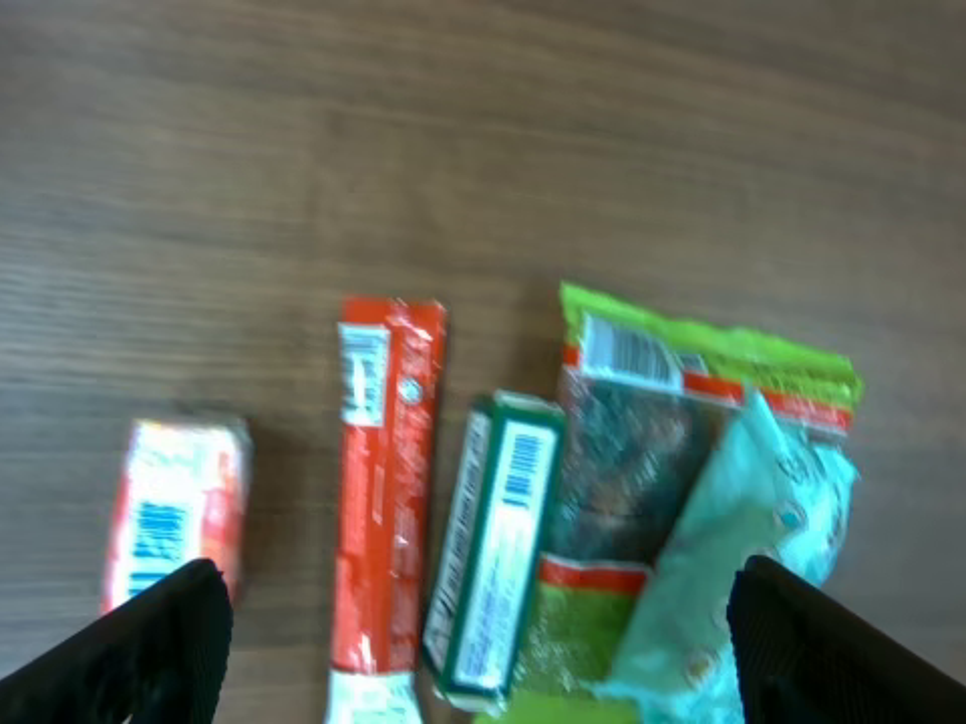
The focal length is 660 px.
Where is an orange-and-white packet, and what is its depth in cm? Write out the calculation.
Position in the image: (391, 330)
Endpoints: (341, 510), (425, 512)
Size in the image = sqrt((425 - 341)^2 + (512 - 510)^2) = 84 px
Physical size ≈ 2.8 cm
Depth = focal length * physical size / size in the image = 660 * 2.8 / 84 = 22.0 cm
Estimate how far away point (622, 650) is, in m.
0.213
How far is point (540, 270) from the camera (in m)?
0.243
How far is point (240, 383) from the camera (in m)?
0.213
